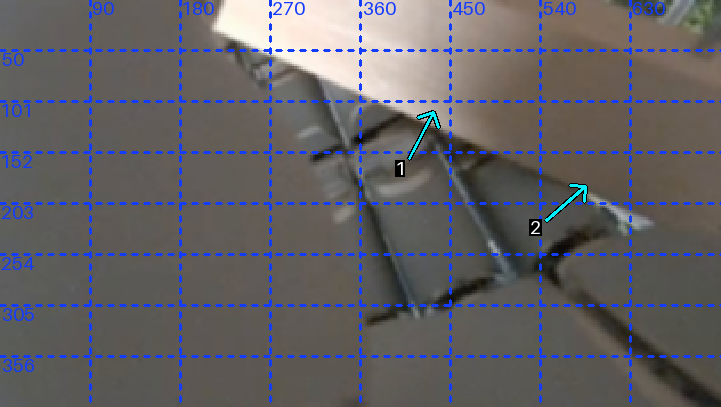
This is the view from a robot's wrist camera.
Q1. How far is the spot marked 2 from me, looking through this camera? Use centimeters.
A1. Approx. 12.5 cm.

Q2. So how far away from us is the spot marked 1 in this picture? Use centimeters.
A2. Approx. 12.6 cm.

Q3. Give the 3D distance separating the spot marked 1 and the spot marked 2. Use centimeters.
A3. Approx. 3.3 cm.

